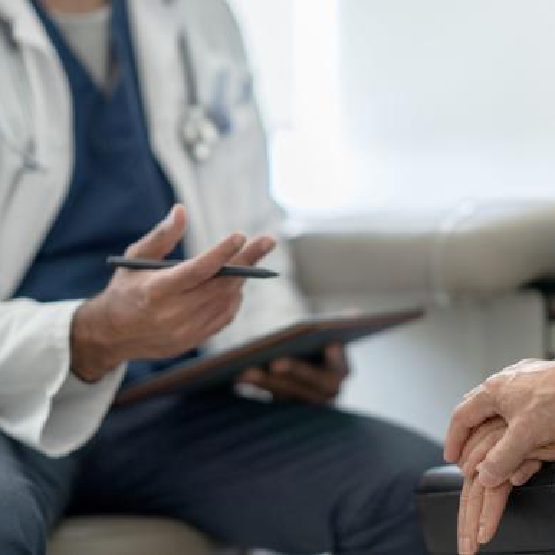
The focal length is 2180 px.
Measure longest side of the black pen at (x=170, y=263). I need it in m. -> 0.14 m.
